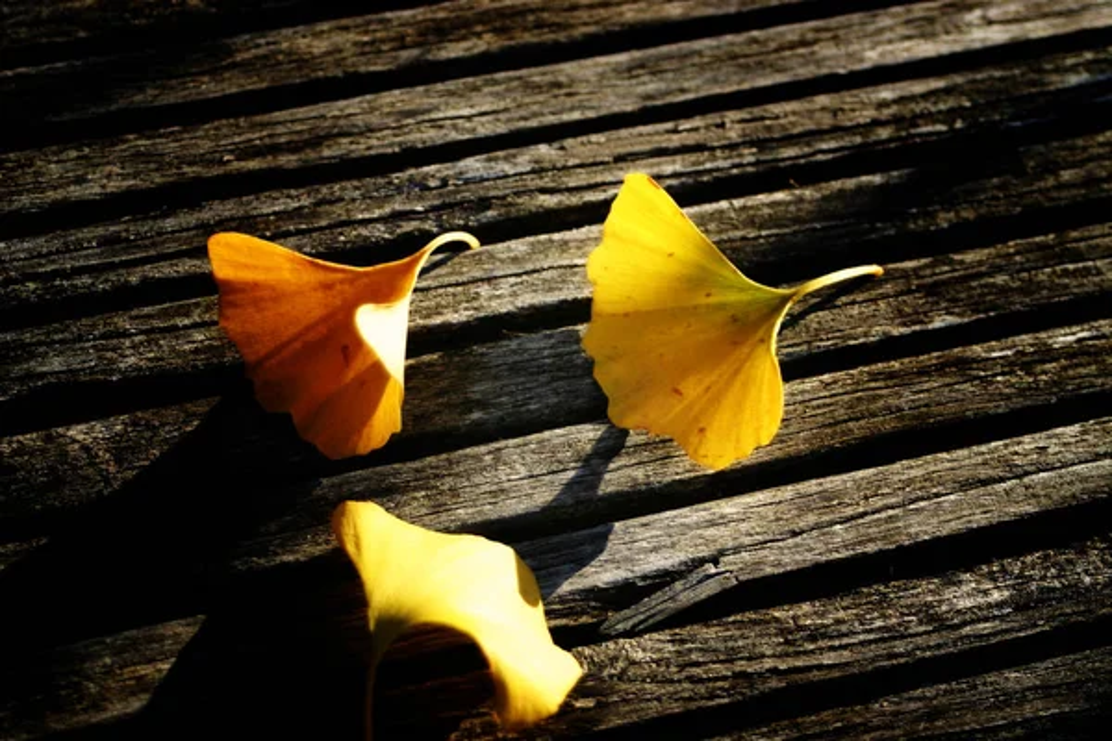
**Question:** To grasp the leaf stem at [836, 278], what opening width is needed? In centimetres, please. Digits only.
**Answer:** 0.2

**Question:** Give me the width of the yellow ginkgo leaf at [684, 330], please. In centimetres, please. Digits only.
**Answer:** 6.2

